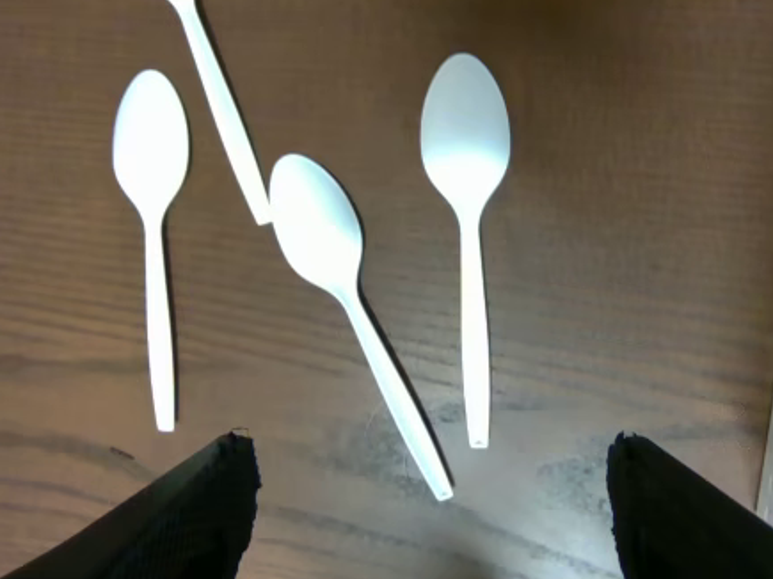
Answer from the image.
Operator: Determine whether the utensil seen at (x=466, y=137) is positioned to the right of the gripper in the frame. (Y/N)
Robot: Y
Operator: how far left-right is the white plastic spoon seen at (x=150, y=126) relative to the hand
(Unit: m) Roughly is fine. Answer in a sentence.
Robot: Measured sideways from the fingers, the position of the white plastic spoon seen at (x=150, y=126) is 0.13 m to the left.
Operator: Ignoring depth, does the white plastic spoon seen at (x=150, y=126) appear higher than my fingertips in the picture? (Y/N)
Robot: Y.
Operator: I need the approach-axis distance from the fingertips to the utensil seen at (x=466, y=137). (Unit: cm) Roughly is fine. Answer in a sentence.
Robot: Counting only the direction the gripper points, the utensil seen at (x=466, y=137) is ahead of the jaw tips by 17 cm.
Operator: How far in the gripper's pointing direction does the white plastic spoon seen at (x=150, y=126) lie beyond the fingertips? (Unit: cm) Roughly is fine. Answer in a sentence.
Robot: The white plastic spoon seen at (x=150, y=126) lies ahead of the gripper tips, along the gripper axis, by 19 cm.
